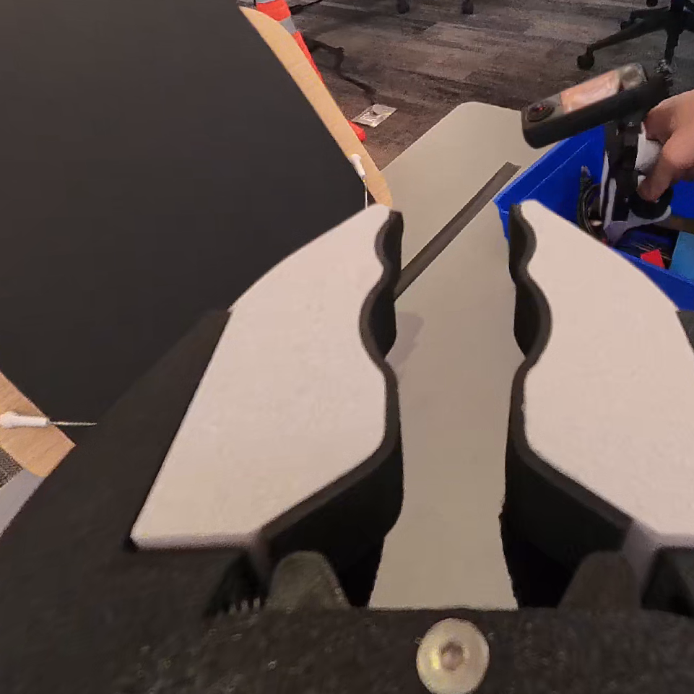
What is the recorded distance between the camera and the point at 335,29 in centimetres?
293.8

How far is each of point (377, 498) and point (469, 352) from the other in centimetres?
51.0

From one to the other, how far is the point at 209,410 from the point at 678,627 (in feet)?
0.194

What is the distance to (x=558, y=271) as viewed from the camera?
0.096m

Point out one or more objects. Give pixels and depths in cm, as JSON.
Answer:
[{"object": "grey table", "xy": [444, 386], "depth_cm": 55.5}]

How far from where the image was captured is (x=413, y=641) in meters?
0.055

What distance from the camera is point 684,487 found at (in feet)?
0.209

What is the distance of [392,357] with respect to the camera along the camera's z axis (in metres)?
0.595

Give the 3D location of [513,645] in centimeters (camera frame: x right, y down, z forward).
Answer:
(1.5, 2.5, 5.3)

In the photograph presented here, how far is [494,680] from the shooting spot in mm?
51

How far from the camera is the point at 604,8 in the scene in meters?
2.446

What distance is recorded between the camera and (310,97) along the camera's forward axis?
19.43 inches

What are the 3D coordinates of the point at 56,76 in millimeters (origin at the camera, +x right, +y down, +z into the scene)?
(-190, -188, 416)
